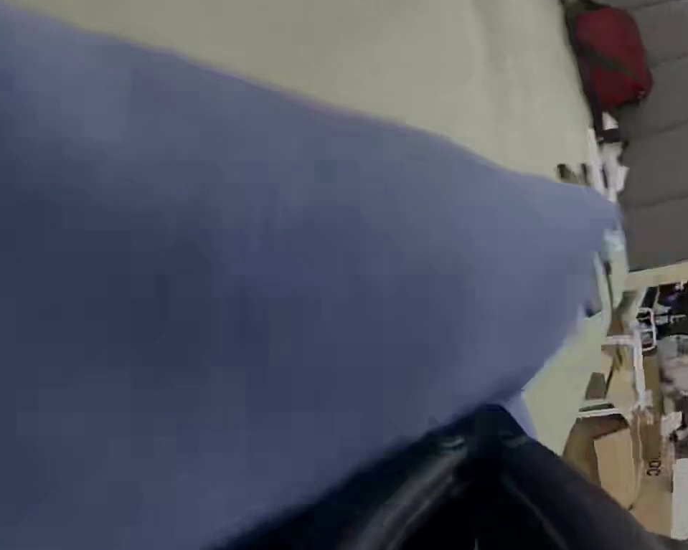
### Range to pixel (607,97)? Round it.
~0.65 m.

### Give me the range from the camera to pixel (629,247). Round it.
~0.76 m.

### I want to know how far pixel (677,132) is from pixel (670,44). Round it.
~0.22 m.

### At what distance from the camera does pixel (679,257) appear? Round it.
~0.68 m.

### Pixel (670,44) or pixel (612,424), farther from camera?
Pixel (612,424).

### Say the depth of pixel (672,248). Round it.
~0.69 m.

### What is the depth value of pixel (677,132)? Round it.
~0.64 m.

